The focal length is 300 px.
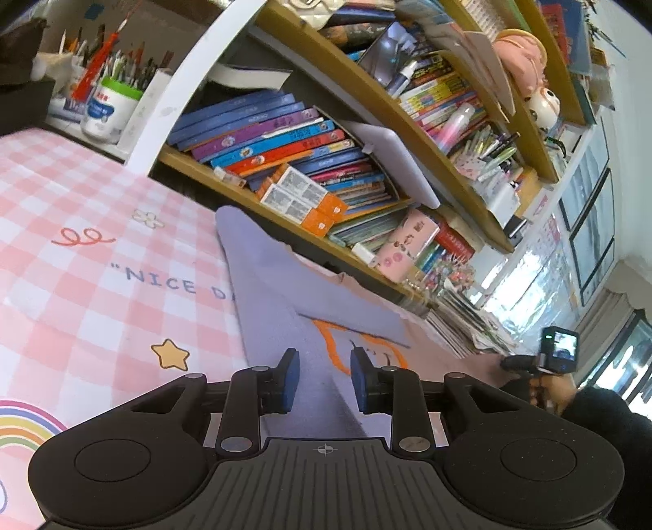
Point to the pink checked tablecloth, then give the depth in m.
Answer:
(90, 228), 0.200 m

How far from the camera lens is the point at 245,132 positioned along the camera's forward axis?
47.7cm

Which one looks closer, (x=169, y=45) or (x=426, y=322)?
(x=169, y=45)

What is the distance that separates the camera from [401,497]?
0.145ft

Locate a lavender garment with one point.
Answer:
(285, 285)

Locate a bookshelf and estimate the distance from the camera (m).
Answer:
(367, 171), 0.602 m

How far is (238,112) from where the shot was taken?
456mm

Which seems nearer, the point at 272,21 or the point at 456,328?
the point at 272,21

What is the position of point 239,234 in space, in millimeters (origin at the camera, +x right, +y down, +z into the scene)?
(-106, -58, 359)

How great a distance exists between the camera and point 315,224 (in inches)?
22.12

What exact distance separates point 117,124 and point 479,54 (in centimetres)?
69.0

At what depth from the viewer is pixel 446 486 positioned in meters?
0.046

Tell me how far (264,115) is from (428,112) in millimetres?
360

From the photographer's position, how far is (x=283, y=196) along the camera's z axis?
0.509m

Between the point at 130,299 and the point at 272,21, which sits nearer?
the point at 130,299

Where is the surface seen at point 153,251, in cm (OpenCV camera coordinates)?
(-15.8, -2.8, 24.5)

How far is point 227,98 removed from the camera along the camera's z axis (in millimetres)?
443

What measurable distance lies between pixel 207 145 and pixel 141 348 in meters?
0.425

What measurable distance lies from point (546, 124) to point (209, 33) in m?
0.819

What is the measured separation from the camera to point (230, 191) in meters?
0.462
